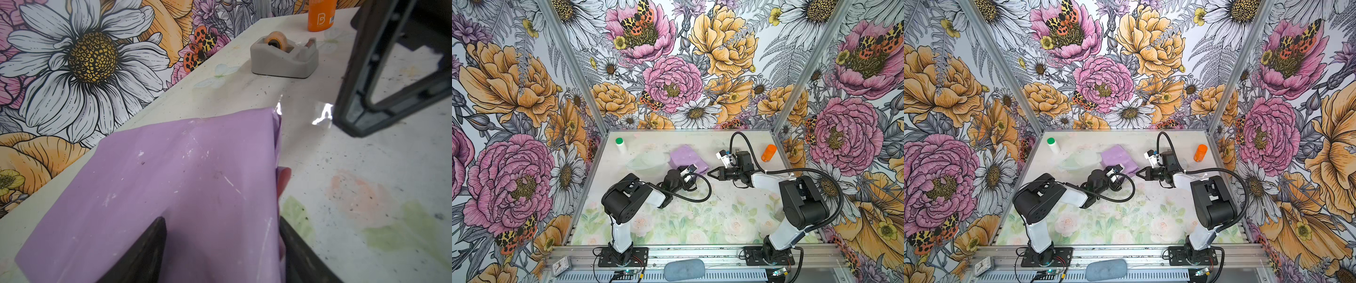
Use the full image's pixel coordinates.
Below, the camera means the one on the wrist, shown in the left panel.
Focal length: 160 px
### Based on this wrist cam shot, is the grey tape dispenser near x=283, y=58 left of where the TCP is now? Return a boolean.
False

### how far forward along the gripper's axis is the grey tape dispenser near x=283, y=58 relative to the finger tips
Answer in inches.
About 9.5 in.

